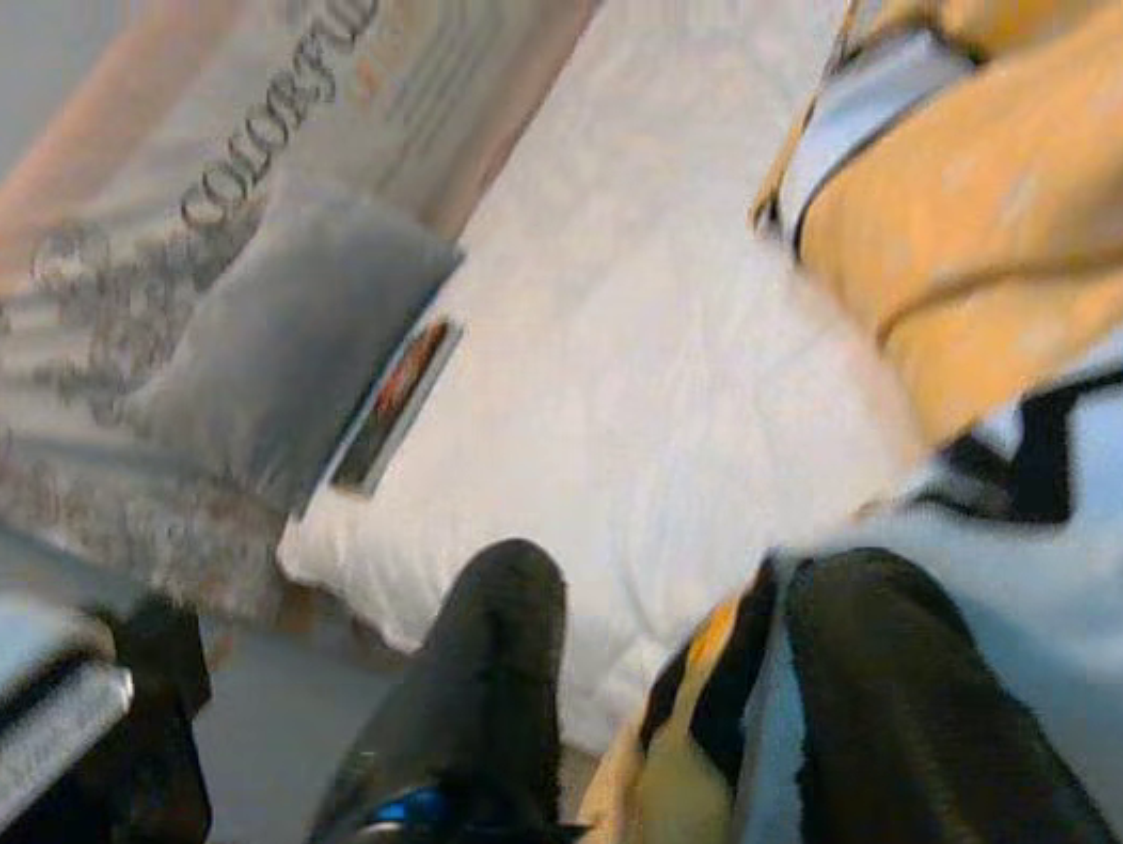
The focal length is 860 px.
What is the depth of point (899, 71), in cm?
34.0
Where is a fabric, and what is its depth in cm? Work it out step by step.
Position in the image: (293, 336)
Edges: (203, 469), (372, 202)
Span in the image = √((372 - 203)² + (469 - 202)²) = 316 px
Physical span ≈ 38.9 cm
Depth = focal length × physical span / span in the image = 860 × 38.9 / 316 = 105.9 cm
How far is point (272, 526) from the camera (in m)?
1.13
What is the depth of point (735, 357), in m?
0.45
